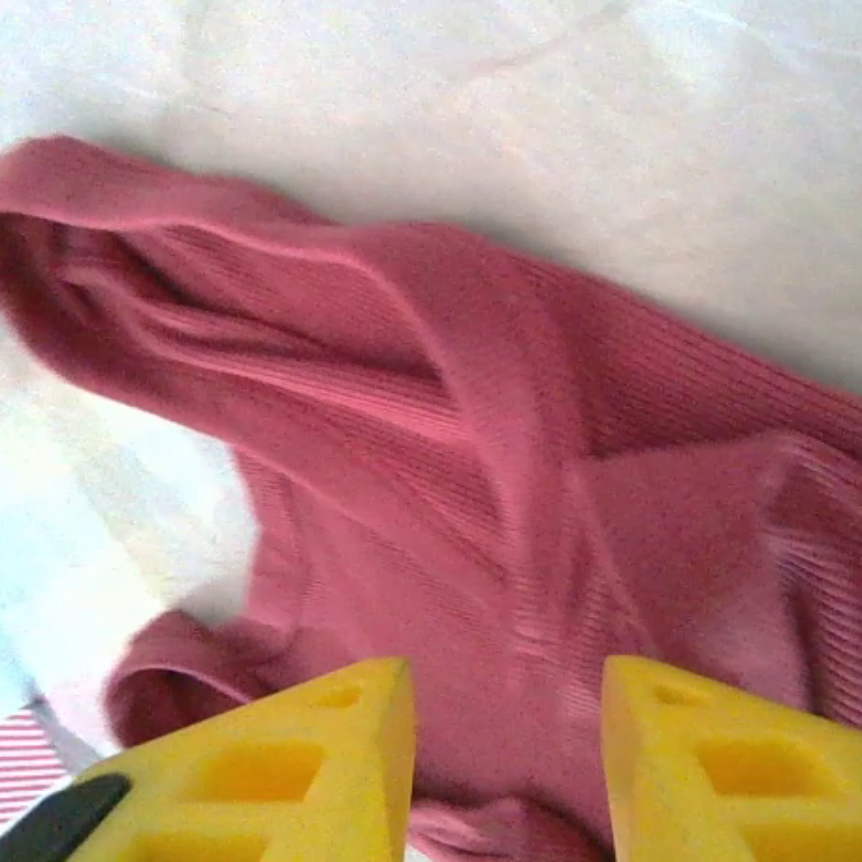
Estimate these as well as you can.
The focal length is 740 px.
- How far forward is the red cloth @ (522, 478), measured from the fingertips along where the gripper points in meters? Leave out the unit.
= 0.042
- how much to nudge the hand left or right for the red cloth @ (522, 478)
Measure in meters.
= 0.003 right
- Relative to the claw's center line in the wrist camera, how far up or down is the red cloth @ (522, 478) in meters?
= 0.006 up
